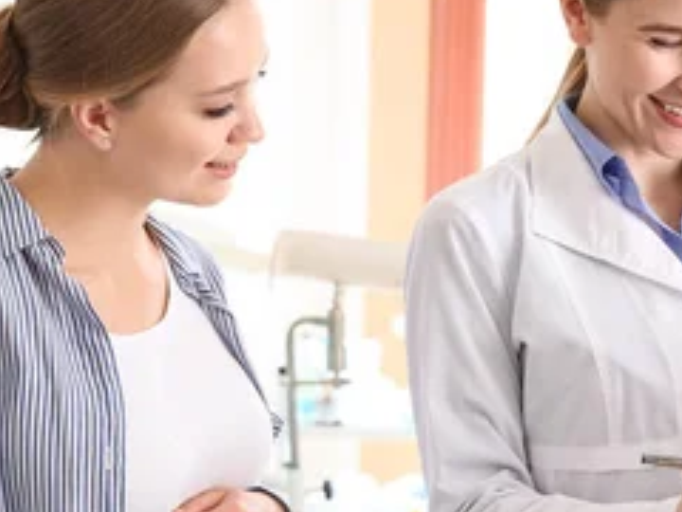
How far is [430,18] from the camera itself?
4.71 m

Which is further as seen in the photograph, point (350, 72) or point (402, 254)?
point (350, 72)

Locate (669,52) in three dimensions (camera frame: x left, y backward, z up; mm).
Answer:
(-252, -1608, 156)

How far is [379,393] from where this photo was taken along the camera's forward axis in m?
3.67

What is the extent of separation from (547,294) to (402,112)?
319 cm

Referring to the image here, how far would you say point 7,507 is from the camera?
4.49 ft

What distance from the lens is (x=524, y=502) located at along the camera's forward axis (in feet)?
5.16

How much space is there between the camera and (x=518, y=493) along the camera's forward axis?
5.20 ft

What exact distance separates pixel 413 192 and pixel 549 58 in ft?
1.53

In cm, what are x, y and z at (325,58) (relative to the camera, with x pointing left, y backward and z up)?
(4, -487, 45)

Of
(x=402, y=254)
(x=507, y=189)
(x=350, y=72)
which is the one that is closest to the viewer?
(x=507, y=189)

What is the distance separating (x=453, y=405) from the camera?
1614 millimetres

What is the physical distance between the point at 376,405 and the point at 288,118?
1.35 meters

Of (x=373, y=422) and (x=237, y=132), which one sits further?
(x=373, y=422)

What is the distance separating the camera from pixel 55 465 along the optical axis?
1.37 metres

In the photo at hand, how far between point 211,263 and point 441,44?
10.2 feet

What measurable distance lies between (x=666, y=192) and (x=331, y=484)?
6.30ft

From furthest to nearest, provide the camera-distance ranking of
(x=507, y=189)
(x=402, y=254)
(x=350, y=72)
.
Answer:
1. (x=350, y=72)
2. (x=402, y=254)
3. (x=507, y=189)

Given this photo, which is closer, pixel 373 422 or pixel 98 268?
pixel 98 268

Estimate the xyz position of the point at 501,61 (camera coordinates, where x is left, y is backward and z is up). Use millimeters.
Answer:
(-369, -4835, 448)

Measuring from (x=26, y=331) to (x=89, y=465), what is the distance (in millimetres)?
96

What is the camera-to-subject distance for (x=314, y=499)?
3.81m

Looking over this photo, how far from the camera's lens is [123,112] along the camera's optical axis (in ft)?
4.74
